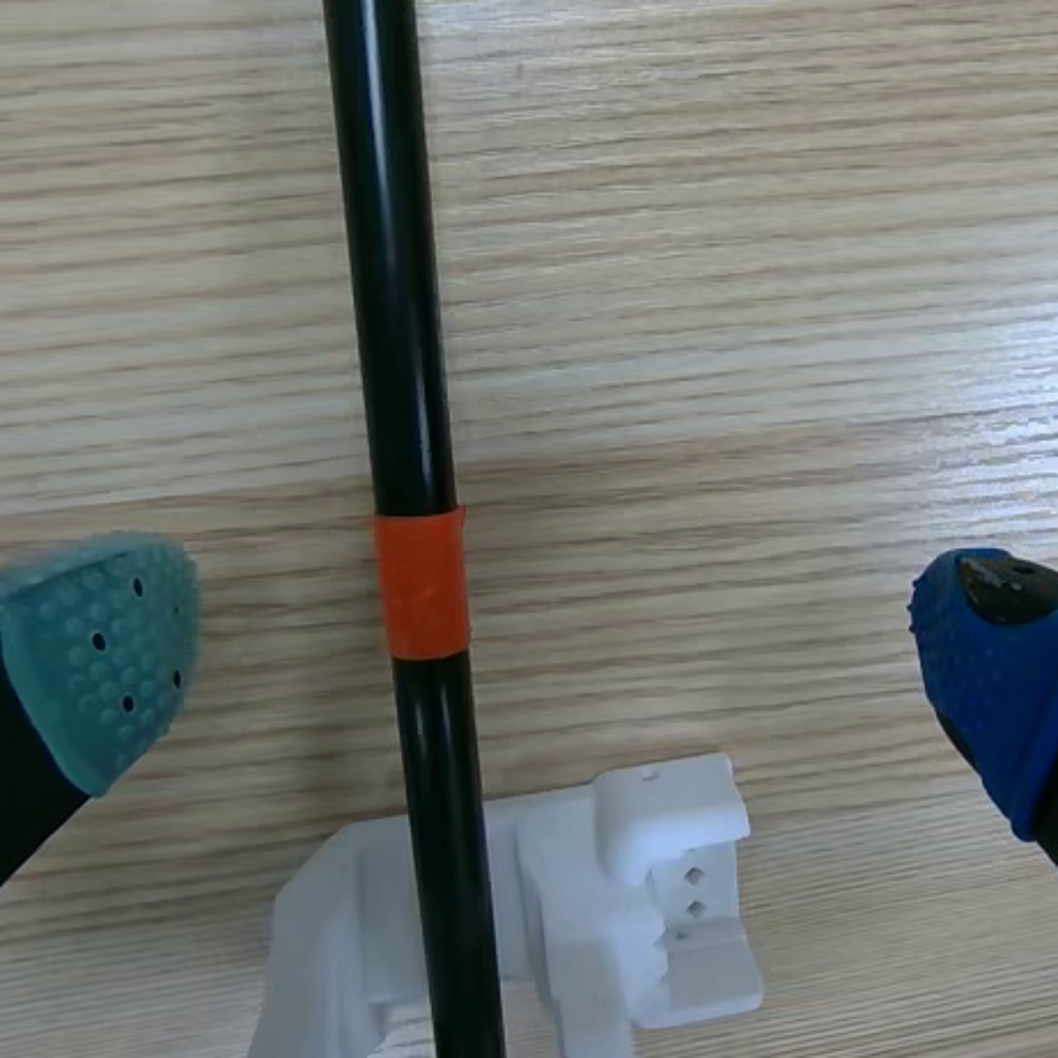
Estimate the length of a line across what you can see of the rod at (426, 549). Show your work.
Real size ≈ 1.2 cm
Edges: (376, 554), (459, 546)
Size in the image = √((459 − 376)² + (554 − 546)²) = 83 px
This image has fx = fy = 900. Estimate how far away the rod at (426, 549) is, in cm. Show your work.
Depth = focal length × real size / size in the image = 900 × 1.2 / 83 = 13.0 cm
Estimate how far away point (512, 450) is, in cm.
15.4
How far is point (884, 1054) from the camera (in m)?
0.216
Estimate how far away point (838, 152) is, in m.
0.148
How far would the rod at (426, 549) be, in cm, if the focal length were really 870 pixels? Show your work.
Depth = focal length × real size / size in the image = 870 × 1.2 / 83 = 12.6 cm
